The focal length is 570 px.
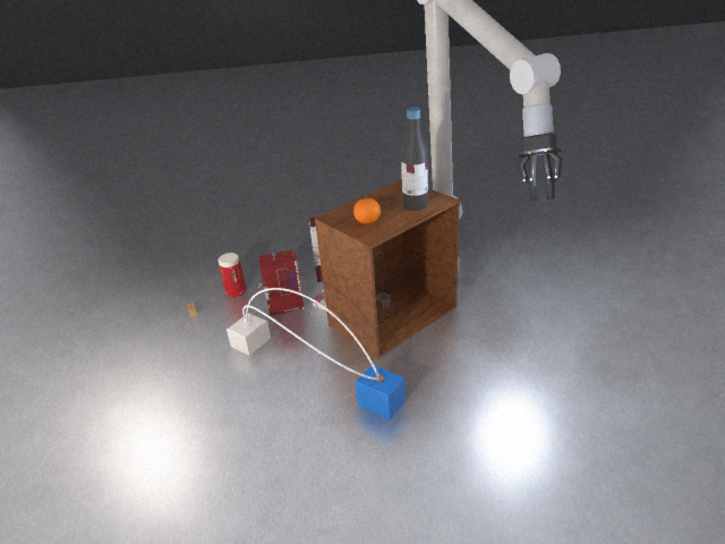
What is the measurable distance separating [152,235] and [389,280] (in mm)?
924

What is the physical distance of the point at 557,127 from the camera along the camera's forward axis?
102.87 inches

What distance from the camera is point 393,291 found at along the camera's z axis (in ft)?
5.259

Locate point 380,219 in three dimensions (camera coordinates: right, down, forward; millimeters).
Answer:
(41, -122, 1306)

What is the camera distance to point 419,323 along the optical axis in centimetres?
147.6

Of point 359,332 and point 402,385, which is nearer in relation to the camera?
point 402,385

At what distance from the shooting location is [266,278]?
149.3 centimetres

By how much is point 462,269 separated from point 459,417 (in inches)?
22.85

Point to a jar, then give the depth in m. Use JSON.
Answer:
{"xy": [232, 274], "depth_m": 1.599}

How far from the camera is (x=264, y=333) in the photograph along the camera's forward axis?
145.0cm

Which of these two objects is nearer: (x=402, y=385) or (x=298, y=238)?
(x=402, y=385)

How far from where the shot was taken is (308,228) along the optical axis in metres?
1.967

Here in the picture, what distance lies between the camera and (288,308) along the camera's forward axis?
156.2 centimetres

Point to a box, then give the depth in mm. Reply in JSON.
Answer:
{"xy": [284, 277], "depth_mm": 1505}

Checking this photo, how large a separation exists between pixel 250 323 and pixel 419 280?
486 millimetres

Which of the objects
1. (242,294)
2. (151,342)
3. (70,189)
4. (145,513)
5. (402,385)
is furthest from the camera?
(70,189)

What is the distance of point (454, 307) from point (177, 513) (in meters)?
0.838

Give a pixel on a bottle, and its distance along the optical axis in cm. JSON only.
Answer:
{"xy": [415, 164], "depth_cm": 126.5}

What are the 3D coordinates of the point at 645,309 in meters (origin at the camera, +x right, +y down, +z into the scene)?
(0.734, 0.098, 1.470)

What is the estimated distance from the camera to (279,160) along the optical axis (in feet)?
8.244
